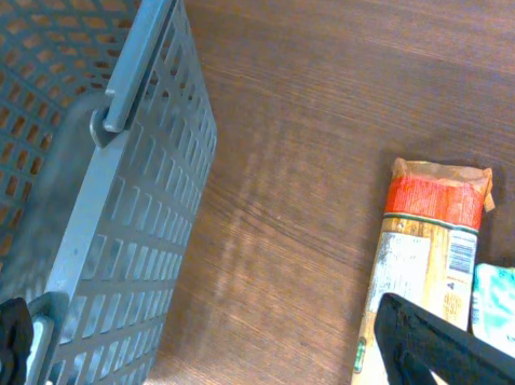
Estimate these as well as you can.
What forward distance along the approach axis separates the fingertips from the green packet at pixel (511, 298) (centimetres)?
17.8
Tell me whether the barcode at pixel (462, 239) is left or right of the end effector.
right
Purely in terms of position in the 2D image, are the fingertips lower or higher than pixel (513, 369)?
Higher
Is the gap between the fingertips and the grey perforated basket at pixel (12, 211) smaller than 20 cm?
No
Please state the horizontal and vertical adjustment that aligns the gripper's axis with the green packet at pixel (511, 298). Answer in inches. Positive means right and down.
11.3, 6.3
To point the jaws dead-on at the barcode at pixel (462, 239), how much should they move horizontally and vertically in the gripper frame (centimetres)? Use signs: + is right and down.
24.4, 11.4
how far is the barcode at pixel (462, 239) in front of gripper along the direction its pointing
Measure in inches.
8.1
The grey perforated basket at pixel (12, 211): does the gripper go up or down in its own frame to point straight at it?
down
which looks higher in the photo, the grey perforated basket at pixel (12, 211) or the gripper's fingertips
The grey perforated basket at pixel (12, 211)
